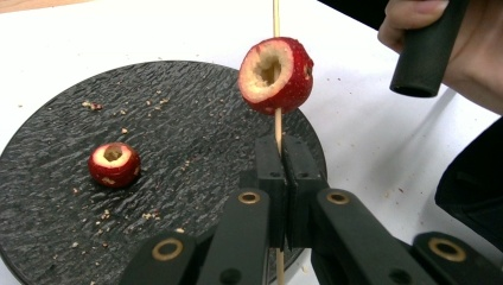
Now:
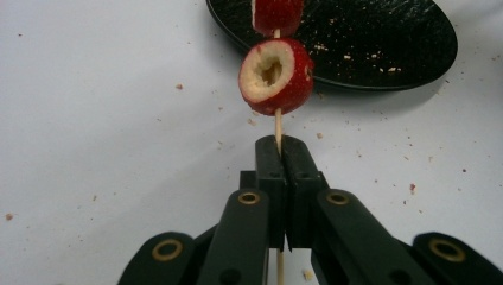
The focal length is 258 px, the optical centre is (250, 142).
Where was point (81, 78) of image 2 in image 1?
out of view
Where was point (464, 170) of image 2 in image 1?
out of view
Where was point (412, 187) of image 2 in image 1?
out of view
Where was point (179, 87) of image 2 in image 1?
out of view
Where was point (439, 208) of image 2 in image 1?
out of view
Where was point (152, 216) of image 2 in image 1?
out of view
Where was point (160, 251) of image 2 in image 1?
on the gripper
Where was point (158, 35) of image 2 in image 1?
out of view
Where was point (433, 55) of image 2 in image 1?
hidden
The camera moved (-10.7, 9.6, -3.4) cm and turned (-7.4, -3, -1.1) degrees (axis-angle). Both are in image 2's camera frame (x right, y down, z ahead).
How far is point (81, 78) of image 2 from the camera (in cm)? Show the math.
In image 1: out of view, so can't triangulate
Estimated depth ~ 16.5 cm
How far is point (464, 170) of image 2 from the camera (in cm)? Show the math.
In image 1: out of view, so can't triangulate
Estimated depth ~ 16.0 cm
